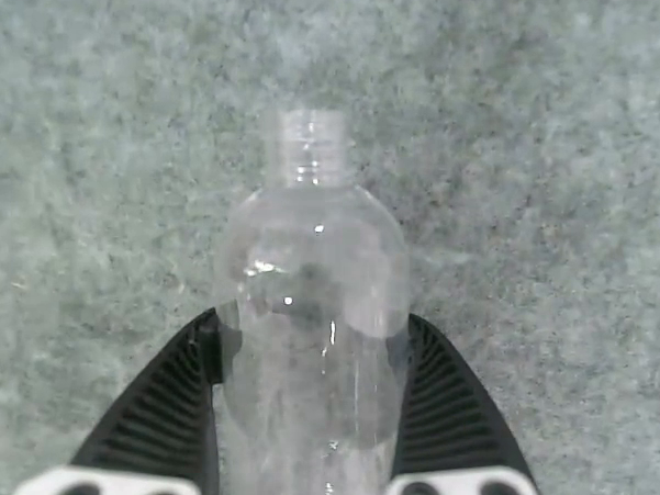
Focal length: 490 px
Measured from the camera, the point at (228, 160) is 128 mm away.
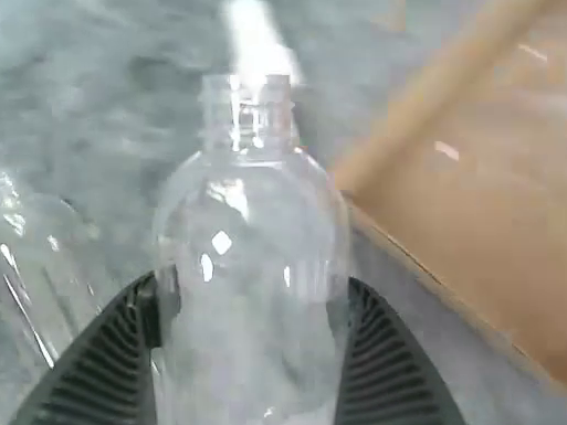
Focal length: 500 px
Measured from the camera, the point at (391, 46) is 215 mm away.
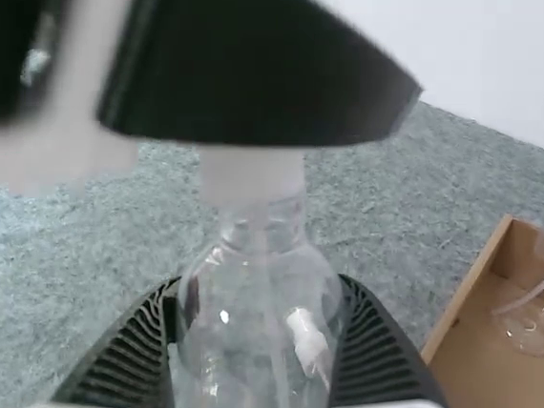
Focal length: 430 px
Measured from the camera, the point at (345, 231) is 304 mm away.
